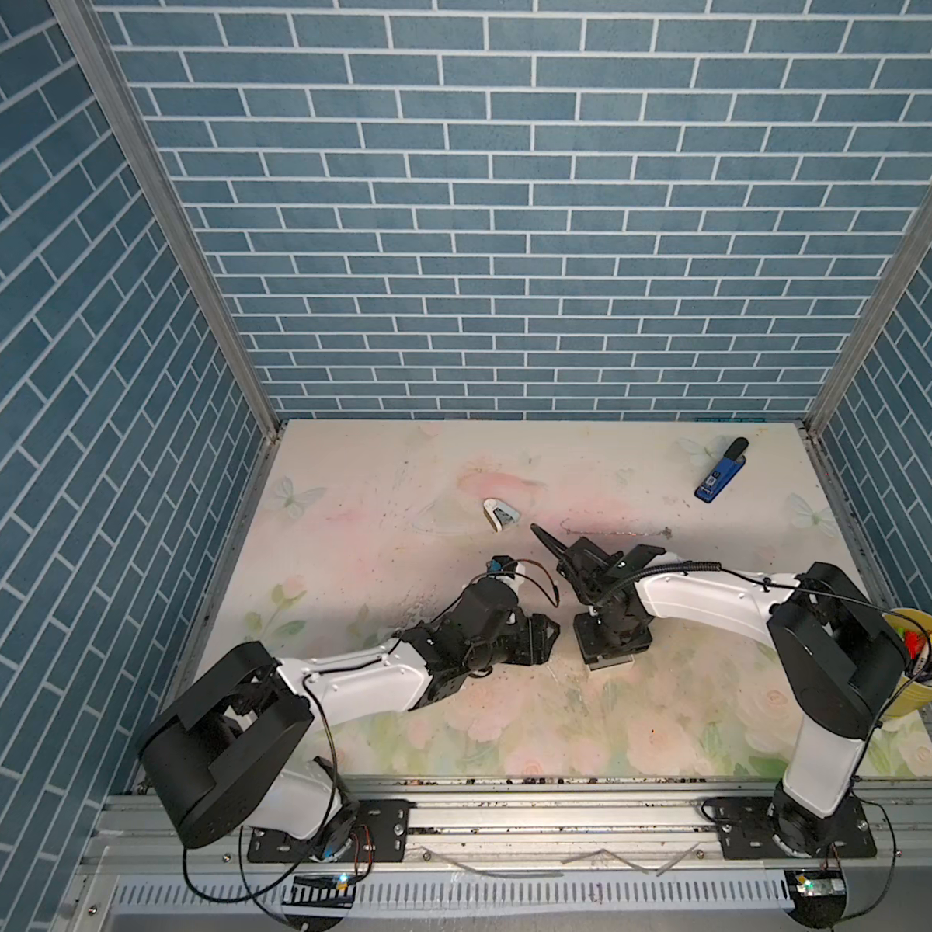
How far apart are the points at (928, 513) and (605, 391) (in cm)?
61.3
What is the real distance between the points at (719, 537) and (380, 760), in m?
0.688
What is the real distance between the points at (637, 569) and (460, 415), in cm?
69.2
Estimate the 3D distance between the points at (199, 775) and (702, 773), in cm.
65.0
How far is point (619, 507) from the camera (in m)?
1.124
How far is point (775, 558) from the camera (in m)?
1.035
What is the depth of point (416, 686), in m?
0.603
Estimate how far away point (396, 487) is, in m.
1.128
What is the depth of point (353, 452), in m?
1.192
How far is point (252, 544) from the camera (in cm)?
104.5
